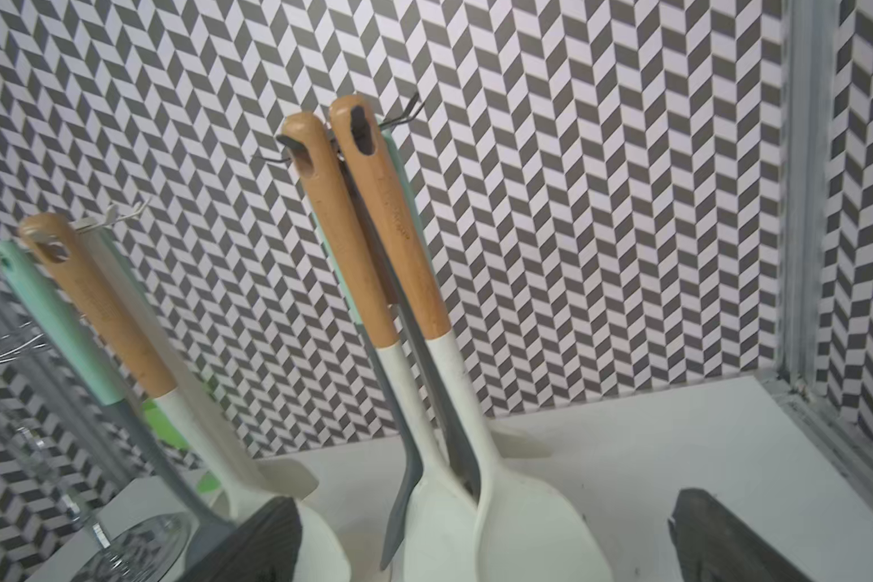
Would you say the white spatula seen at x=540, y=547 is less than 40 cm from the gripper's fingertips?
Yep
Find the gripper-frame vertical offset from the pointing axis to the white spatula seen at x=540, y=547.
Down 17.9 cm
